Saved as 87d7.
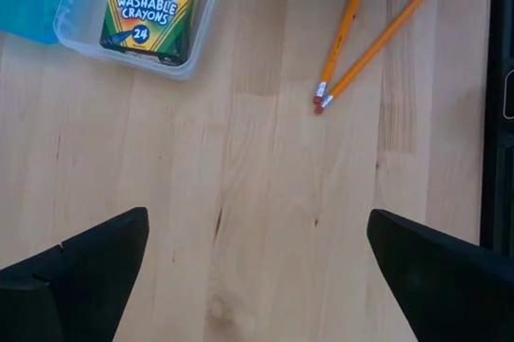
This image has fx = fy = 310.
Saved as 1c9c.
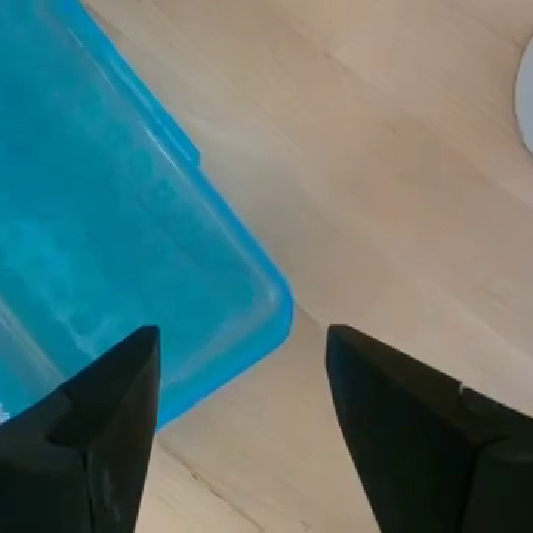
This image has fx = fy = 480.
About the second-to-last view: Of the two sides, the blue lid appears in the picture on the left.
